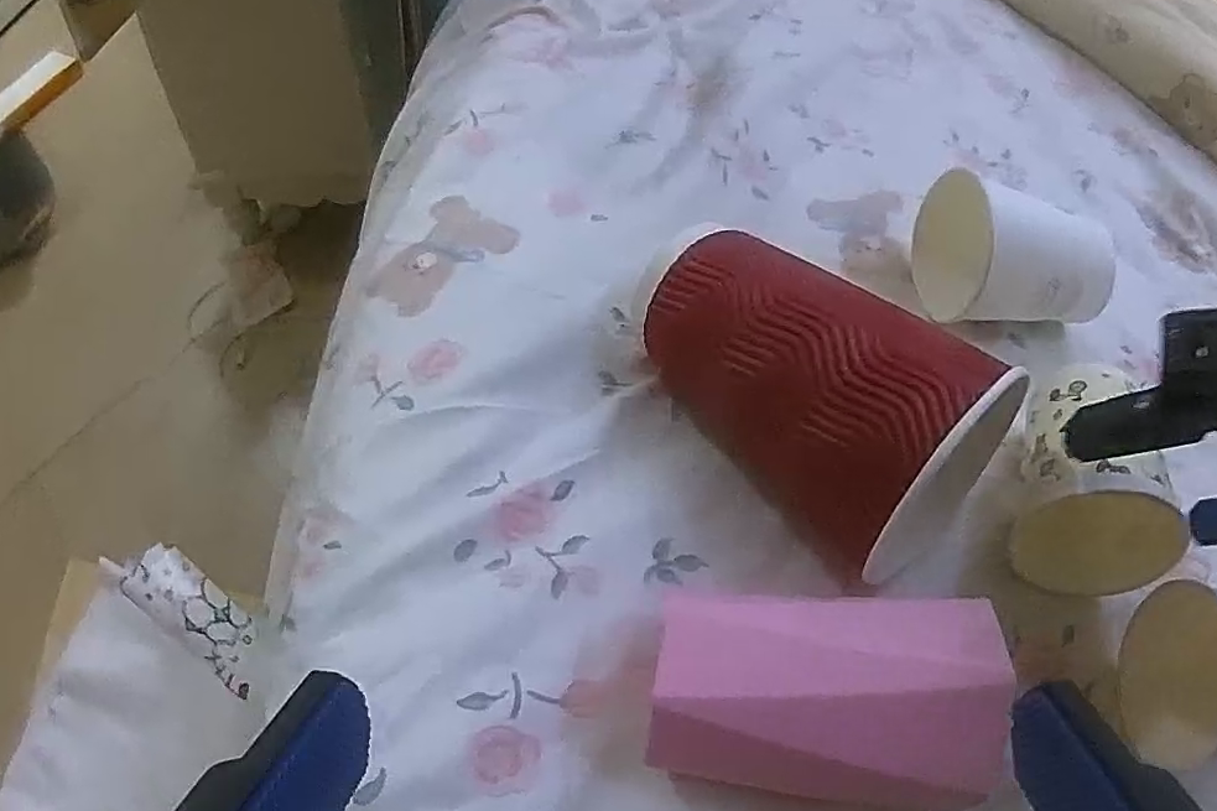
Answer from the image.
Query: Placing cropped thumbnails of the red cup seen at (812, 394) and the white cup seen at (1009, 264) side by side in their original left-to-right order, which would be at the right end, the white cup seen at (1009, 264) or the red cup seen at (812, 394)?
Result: The white cup
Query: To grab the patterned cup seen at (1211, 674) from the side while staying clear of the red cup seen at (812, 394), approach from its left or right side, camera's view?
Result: Right
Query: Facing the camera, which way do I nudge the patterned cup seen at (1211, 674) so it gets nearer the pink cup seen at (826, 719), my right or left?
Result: Right
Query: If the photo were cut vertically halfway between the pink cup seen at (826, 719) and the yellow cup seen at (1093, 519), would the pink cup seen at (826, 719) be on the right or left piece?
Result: Left
